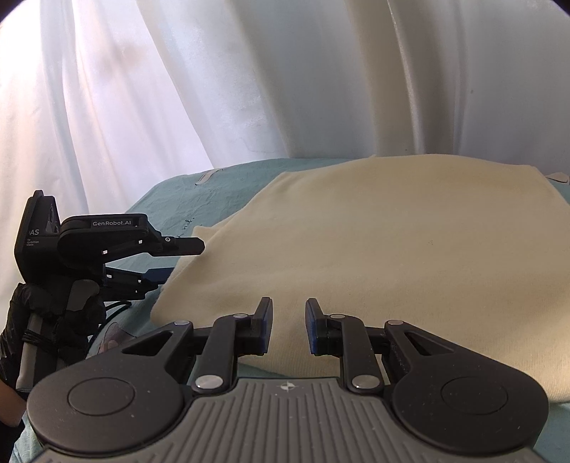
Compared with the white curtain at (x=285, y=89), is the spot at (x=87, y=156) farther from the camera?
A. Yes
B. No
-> A
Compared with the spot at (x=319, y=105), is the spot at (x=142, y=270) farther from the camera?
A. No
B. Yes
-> A
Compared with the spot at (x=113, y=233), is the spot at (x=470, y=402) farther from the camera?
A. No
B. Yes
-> A
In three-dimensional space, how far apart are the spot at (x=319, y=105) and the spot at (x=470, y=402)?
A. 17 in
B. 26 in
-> A
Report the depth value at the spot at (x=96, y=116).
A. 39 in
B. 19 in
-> B
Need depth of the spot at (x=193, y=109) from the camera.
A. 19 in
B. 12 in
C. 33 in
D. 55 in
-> A
